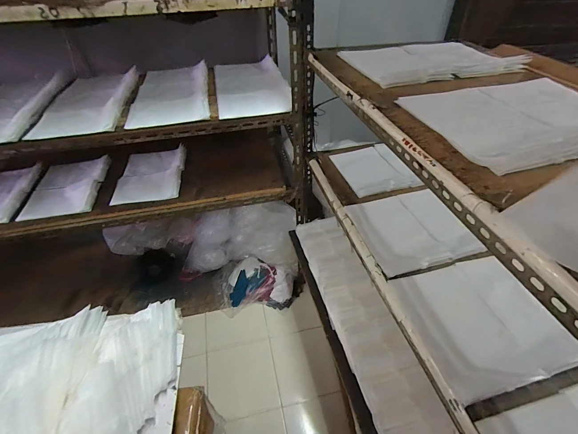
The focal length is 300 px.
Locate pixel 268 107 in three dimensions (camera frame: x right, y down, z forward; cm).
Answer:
(-6.7, -36.4, 99.4)

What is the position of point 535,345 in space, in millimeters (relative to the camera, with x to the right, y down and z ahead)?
(454, 236, 549)

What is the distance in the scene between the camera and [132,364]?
543 millimetres

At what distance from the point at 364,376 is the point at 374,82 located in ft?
2.527

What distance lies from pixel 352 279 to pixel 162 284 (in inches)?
49.48

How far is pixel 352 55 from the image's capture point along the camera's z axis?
2.625ft

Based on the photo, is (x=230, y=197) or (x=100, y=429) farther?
(x=230, y=197)

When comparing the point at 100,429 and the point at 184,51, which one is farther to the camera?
the point at 184,51

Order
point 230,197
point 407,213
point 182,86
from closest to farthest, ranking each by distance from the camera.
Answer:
point 407,213
point 230,197
point 182,86

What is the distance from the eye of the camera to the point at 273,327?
1.556m

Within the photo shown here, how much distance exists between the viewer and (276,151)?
1.549 metres

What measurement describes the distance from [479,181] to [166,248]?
1832 mm

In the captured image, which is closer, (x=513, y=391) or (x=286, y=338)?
(x=513, y=391)

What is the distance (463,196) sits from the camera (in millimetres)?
370

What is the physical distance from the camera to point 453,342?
0.569m

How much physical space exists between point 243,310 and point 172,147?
907mm

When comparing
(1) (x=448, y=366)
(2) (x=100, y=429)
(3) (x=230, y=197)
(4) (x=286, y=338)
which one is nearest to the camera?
(2) (x=100, y=429)

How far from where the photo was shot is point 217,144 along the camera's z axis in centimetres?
134.7

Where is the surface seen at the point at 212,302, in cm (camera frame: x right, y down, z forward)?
(-42.1, 47.0, 164.6)

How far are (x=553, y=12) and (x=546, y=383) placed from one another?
2.007m

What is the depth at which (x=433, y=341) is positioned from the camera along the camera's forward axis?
571 millimetres

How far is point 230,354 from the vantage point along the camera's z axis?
4.878 feet

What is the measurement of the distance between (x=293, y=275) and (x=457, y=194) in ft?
4.269
